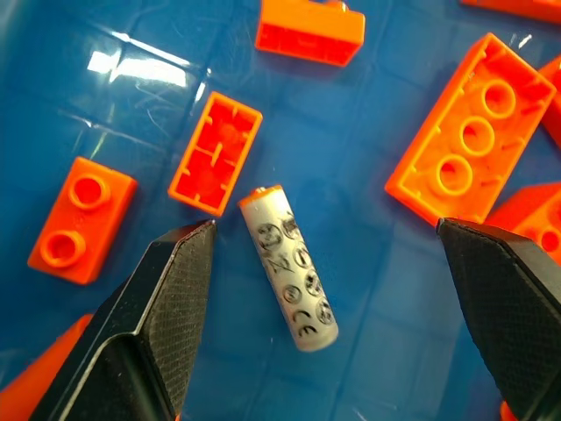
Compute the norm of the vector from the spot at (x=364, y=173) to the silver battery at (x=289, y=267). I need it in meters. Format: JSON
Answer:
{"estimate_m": 0.046}
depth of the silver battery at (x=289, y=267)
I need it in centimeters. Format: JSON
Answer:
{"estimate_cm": 10.3}
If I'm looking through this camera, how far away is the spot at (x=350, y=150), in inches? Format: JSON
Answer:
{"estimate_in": 4.8}
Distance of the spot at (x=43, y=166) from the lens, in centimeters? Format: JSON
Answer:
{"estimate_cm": 10.2}
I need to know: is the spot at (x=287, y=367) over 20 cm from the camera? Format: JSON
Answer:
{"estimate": false}
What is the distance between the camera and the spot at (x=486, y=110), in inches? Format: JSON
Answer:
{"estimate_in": 4.7}
